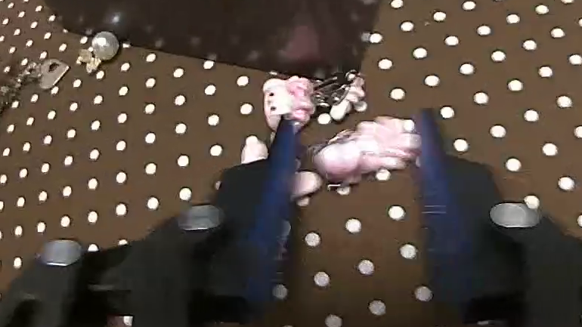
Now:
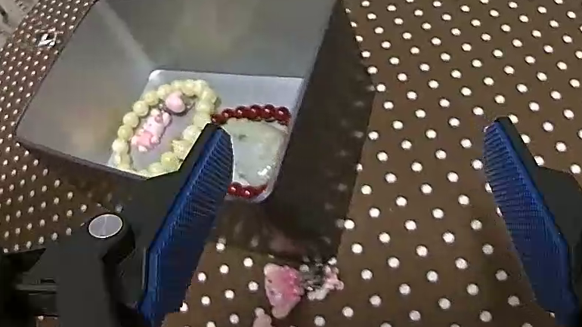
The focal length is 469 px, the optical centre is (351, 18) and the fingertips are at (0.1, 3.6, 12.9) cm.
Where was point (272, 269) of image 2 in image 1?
[275, 84]
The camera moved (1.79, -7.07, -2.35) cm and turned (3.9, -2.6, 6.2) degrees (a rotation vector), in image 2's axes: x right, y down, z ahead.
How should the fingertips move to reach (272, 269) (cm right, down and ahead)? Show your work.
Same point in image 1: (275, 84)
Lens distortion: too large to triangulate
Depth: about 17.2 cm
Right of the camera: about -3.3 cm
Down from the camera: about 10.4 cm
From the fingertips = (right, down, depth) - fingertips = (-3.3, 10.4, 17.2) - (0.1, 3.6, 12.9) = (-3.4, 6.8, 4.3) cm
If I closed now, would that point be between the fingertips? no
